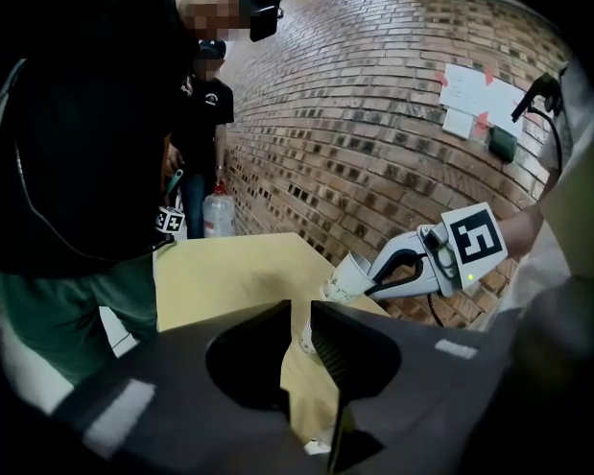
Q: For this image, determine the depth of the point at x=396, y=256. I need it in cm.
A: 18.6
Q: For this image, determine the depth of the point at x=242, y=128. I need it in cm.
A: 122.6
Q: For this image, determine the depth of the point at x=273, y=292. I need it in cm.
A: 40.0
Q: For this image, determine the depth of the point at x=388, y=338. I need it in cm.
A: 4.3
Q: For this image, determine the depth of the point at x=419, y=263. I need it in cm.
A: 16.6
